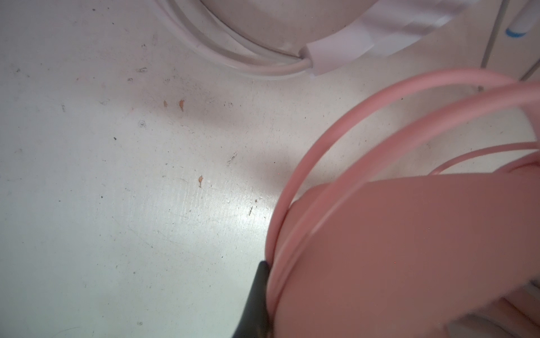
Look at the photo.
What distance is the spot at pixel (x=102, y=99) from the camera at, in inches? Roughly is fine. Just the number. 6
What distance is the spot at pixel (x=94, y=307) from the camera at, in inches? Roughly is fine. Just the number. 7
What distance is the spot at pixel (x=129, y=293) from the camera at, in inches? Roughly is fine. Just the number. 8
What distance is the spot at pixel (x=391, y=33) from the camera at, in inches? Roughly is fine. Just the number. 4
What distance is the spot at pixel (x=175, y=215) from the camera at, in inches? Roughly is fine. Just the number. 7
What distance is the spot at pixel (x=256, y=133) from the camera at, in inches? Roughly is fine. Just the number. 7
